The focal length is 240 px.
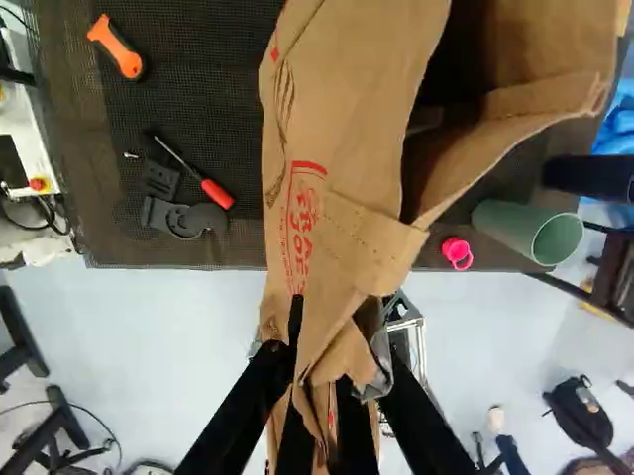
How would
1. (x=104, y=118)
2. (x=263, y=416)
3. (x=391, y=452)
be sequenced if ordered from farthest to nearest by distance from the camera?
(x=391, y=452) → (x=104, y=118) → (x=263, y=416)

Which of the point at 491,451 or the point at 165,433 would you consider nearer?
the point at 165,433

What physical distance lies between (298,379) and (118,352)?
179.4cm

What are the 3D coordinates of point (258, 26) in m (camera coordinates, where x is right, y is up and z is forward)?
(-0.110, 0.356, 0.373)

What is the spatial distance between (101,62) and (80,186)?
22.1 centimetres

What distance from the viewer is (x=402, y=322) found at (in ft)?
2.442

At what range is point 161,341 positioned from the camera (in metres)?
1.329

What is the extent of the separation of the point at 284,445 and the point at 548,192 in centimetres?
69.5

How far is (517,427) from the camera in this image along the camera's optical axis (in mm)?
1869

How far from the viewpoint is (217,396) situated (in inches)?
58.84

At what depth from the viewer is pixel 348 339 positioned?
0.105 m

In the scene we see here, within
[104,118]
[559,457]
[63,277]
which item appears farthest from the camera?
[559,457]

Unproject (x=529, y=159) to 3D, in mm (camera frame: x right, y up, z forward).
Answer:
(425, 183, 487)

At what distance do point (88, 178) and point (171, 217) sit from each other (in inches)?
6.28

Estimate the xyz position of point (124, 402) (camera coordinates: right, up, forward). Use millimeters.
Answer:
(-1281, -987, 1459)

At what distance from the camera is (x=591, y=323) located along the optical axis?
1.522 m

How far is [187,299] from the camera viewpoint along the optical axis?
1250mm

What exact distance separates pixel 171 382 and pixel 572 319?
2.571 meters

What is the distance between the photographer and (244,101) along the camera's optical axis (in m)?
0.410

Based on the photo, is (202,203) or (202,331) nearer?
(202,203)

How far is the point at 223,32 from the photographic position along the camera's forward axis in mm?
372

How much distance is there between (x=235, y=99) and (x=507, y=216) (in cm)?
52.7

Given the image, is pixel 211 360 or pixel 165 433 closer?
pixel 211 360
